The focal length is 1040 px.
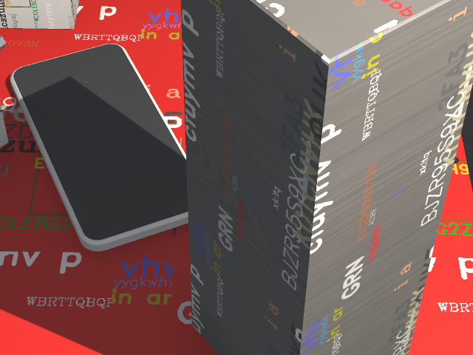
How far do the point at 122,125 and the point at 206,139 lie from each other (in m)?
0.20

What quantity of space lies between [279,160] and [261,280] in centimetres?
7.3

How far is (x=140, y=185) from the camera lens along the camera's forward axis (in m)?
0.55

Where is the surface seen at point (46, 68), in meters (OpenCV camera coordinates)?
(-0.111, -0.064, 0.609)

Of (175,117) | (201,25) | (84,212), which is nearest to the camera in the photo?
(201,25)

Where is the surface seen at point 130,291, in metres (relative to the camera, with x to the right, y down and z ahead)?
(-0.052, 0.056, 0.510)

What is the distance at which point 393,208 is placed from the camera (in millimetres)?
383

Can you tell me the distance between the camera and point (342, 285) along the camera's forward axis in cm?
39.6

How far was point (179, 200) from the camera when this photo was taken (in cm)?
54.1

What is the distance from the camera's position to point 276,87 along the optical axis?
1.081 feet

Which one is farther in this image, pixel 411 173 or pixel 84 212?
pixel 84 212

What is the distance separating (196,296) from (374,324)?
8.5cm

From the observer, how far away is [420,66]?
333 mm

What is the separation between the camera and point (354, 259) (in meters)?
0.39

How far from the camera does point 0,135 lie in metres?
0.57

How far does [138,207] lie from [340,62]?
0.829ft

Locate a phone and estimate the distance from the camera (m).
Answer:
(105, 145), 0.567 m

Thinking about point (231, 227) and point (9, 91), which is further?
point (9, 91)
